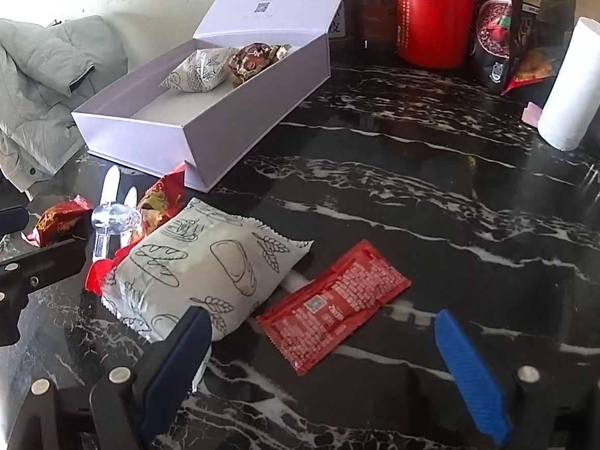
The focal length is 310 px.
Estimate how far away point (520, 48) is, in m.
0.280
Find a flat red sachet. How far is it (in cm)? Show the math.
Pixel: (334, 301)
Edges: (313, 279), (356, 330)
Size in pixels = √((356 - 313)² + (330 - 279)²) = 67 px
Physical size ≈ 3.5 cm
Distance = focal length × physical size / size in pixels = 310 × 3.5 / 67 = 16.2 cm
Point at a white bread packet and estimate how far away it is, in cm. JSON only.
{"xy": [204, 273], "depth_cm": 13.3}
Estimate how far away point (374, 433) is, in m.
0.116
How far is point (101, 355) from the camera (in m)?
0.143
